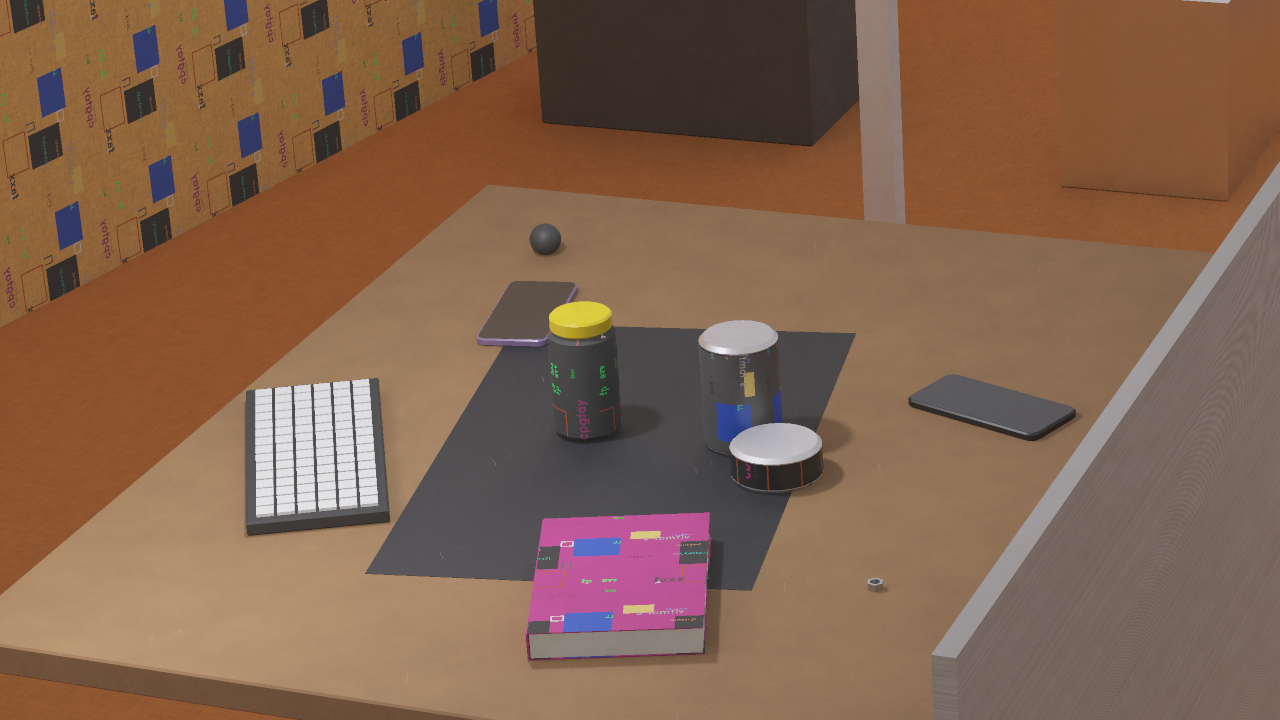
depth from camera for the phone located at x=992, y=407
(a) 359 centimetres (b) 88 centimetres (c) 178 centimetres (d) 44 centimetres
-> a
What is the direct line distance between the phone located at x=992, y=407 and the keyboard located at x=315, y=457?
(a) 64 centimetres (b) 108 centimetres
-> a
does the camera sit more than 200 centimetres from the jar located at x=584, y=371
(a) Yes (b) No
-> a
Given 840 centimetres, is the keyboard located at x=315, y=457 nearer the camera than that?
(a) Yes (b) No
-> a
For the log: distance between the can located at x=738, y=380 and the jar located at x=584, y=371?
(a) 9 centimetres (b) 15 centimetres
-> b
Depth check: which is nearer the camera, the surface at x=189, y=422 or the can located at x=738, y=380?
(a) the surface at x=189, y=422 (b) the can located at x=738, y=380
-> b
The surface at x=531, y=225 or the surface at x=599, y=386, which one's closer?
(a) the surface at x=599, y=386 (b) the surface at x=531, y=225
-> a
